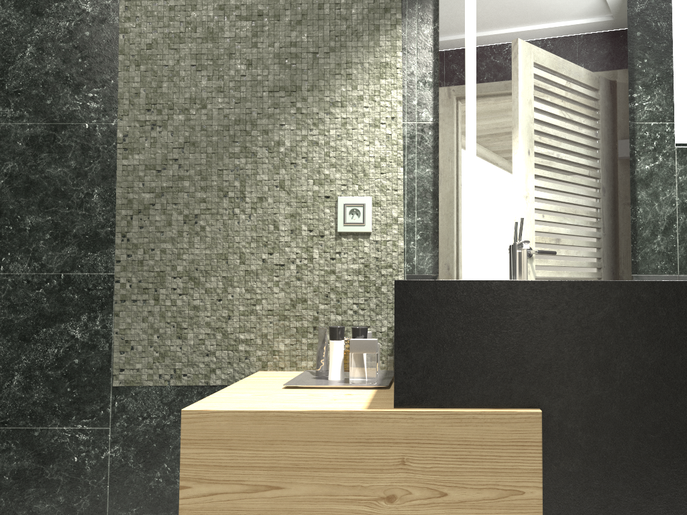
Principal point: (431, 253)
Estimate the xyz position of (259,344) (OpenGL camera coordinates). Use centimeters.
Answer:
(-61, -33, -209)

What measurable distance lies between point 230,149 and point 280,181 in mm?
219

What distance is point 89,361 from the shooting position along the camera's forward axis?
6.89ft

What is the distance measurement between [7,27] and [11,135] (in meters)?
0.40

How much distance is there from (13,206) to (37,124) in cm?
31

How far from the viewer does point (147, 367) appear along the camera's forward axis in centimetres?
209

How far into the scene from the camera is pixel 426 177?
83.8 inches

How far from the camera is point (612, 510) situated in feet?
4.78

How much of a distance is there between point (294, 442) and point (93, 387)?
3.56ft

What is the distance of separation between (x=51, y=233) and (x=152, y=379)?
2.13 feet

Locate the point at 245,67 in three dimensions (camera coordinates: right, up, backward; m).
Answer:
(-0.68, 0.68, -2.15)

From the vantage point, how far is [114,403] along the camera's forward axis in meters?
2.09

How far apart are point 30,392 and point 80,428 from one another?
0.22 m

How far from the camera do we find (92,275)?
83.2 inches

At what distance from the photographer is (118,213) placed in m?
2.12

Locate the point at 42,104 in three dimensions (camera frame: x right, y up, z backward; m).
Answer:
(-1.43, 0.54, -2.15)

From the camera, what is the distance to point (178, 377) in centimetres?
209

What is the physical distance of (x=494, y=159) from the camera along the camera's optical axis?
2.08 metres
